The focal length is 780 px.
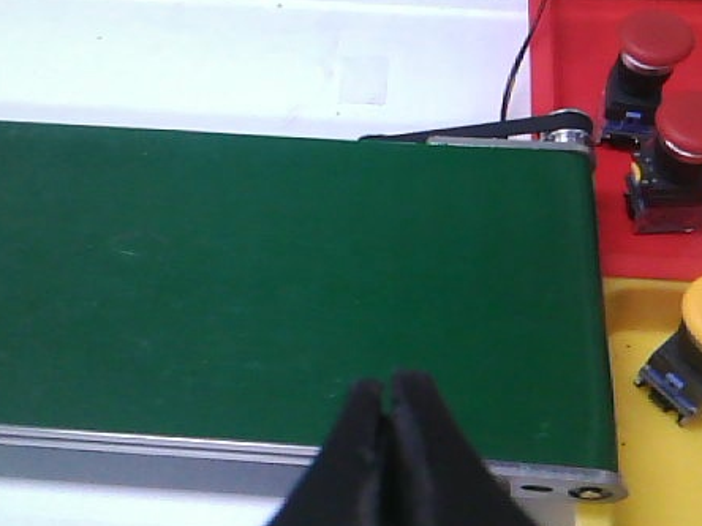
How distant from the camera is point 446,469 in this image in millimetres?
85

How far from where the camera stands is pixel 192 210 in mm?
352

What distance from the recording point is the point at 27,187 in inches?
14.27

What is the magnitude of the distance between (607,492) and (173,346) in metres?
0.176

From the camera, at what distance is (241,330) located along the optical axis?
0.321m

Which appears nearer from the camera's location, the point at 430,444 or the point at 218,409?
the point at 430,444

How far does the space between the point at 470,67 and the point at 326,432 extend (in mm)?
278

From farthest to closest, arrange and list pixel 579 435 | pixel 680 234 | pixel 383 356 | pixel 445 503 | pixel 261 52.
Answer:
pixel 261 52 → pixel 680 234 → pixel 383 356 → pixel 579 435 → pixel 445 503

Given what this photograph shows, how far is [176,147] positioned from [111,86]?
0.487 ft

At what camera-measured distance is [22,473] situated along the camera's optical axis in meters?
0.367

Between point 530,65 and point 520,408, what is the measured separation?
22.6 centimetres

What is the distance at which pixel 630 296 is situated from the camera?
0.369 m

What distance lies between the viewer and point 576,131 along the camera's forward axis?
36.4 centimetres

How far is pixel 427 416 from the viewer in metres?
0.098

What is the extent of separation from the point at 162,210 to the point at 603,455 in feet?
0.691

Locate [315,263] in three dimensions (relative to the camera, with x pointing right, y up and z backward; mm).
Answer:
(-15, 0, -335)

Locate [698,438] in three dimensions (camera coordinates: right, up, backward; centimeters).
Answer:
(15.8, -8.0, -35.5)

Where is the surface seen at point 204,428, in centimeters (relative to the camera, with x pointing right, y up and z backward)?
(-5.5, -6.2, -30.1)

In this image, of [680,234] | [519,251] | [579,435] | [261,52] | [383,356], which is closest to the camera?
[579,435]

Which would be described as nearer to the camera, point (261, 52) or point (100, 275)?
point (100, 275)

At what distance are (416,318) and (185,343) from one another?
9.4cm

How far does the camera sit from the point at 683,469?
1.144ft

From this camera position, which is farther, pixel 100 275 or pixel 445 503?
pixel 100 275
